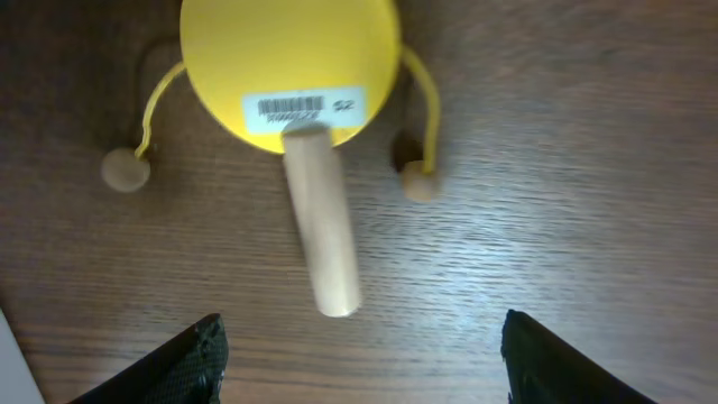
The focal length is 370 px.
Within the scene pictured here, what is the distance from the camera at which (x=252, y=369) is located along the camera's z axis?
155 mm

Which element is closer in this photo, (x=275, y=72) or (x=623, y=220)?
(x=275, y=72)

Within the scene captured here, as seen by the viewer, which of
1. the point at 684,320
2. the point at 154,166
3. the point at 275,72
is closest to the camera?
the point at 275,72

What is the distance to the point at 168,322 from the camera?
14.0cm

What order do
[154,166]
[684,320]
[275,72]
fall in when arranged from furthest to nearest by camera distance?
1. [684,320]
2. [154,166]
3. [275,72]

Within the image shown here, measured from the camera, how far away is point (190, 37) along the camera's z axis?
8.3 cm

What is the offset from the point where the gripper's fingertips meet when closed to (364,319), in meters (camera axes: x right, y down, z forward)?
(0.003, 0.011, 0.047)

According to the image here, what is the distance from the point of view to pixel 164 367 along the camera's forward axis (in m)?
0.067

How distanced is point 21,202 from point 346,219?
0.102 metres

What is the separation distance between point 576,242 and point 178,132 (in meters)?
0.134

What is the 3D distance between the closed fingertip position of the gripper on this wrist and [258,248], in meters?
0.048

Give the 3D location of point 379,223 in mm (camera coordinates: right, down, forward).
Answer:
(8, 8, 121)

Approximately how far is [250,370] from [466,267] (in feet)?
0.330

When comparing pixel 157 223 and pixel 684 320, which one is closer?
pixel 157 223

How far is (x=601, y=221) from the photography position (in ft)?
0.403

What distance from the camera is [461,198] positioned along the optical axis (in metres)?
0.117

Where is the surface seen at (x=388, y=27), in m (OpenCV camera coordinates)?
(0.008, -0.040, 0.083)

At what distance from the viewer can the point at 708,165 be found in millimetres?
114

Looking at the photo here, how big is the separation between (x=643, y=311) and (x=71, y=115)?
0.691 feet

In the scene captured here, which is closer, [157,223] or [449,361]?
[157,223]

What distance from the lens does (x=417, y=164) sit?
0.110m

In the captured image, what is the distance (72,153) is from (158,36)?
0.149 feet

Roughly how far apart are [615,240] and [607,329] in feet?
0.152

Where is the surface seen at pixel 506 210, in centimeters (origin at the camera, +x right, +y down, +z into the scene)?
(5.0, 0.3, 12.0)

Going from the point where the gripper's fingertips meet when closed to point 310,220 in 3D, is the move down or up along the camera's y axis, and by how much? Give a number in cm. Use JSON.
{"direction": "up", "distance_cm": 2.9}

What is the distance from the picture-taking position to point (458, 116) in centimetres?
10.4

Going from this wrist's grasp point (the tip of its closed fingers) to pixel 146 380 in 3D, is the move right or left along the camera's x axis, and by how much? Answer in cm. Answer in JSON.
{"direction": "left", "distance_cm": 3.6}
